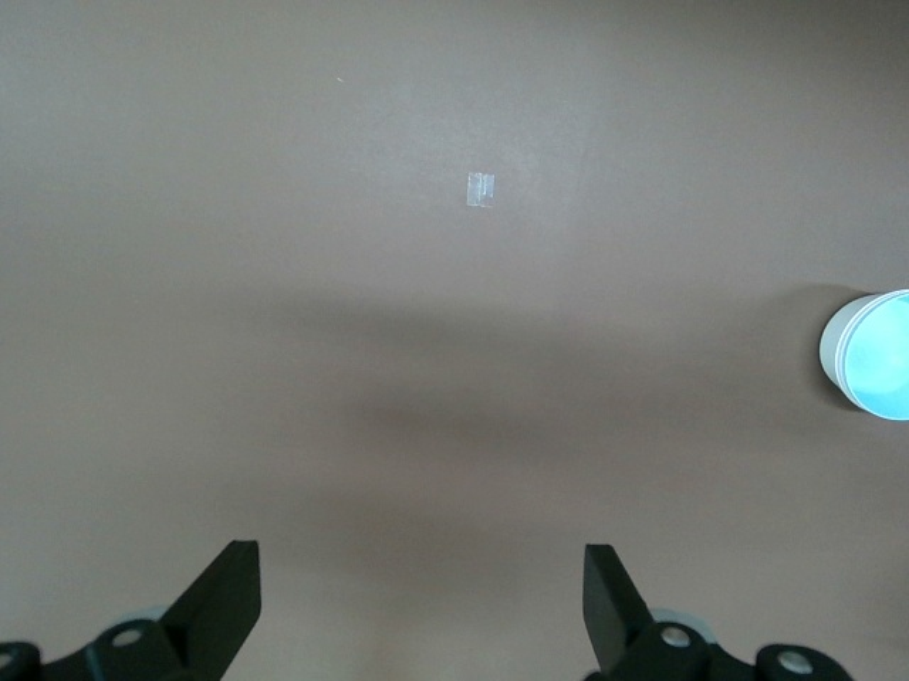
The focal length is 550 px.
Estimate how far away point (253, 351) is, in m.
0.549
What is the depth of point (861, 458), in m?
0.559
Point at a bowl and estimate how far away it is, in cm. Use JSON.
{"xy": [869, 356], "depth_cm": 52.0}
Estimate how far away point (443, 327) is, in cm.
54.0
